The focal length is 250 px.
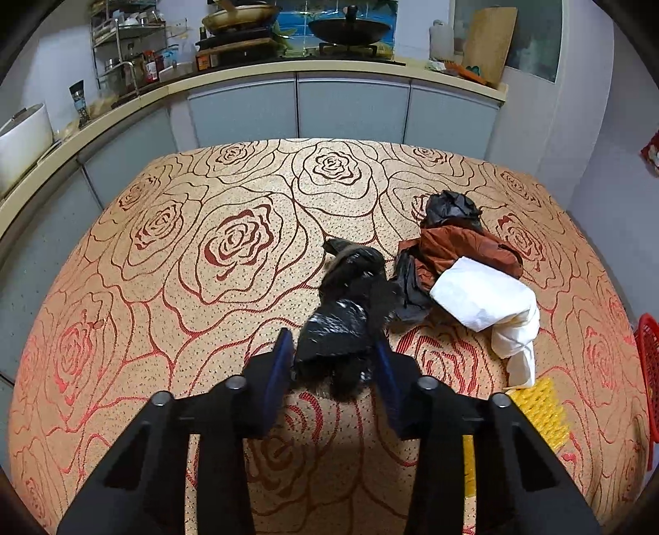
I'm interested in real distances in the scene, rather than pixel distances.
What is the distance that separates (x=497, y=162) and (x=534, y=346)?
0.945 m

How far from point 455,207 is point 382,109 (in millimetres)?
760

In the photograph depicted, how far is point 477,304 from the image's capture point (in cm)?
10.3

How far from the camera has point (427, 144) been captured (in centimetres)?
78.4

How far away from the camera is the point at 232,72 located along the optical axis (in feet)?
1.808

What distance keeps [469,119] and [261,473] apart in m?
1.045

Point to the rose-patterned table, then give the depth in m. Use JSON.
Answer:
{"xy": [206, 247], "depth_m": 0.182}

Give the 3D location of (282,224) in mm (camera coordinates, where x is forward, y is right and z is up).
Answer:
(198, -37, 39)

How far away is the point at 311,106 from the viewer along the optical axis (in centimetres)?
67.5

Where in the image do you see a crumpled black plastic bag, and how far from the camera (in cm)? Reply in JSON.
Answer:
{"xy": [350, 313], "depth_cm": 11.1}

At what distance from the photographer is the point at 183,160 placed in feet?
0.975

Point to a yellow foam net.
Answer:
(540, 408)

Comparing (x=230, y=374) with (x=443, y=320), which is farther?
(x=443, y=320)

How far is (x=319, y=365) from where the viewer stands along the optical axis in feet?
0.361

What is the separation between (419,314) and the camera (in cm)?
11.8

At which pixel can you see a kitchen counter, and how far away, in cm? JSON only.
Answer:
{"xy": [288, 70], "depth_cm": 57.4}

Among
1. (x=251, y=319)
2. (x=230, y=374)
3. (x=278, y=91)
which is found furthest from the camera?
(x=278, y=91)

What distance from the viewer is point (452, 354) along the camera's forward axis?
12.8cm

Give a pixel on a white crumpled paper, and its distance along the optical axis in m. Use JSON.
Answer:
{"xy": [490, 305], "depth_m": 0.101}

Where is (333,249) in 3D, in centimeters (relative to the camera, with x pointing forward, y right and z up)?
(17.0, 0.3, 1.6)

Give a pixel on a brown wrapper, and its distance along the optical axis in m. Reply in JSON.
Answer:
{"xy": [461, 243], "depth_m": 0.128}

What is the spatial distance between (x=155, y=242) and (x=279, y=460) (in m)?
0.197
